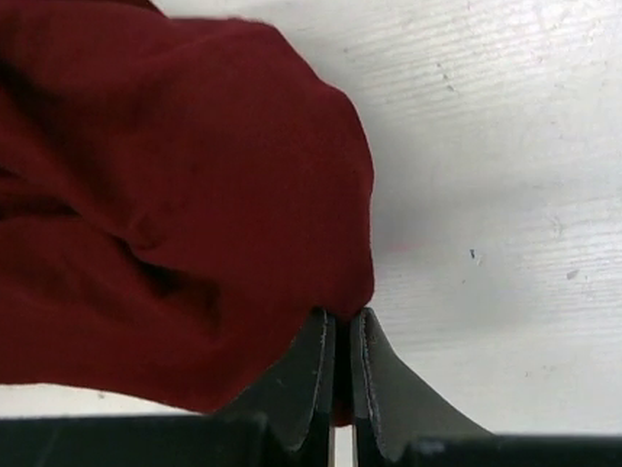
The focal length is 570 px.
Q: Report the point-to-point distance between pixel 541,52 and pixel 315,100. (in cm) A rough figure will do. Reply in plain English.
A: The Euclidean distance from pixel 541,52 to pixel 315,100 measures 10 centimetres.
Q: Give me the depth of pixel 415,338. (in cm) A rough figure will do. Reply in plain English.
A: Seen from the camera, pixel 415,338 lies at a depth of 26 centimetres.
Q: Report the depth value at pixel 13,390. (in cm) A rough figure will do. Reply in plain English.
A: Along the camera's viewing axis, pixel 13,390 is 32 centimetres out.
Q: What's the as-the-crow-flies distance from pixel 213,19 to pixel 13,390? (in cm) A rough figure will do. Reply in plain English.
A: Between pixel 213,19 and pixel 13,390, the distance is 23 centimetres.
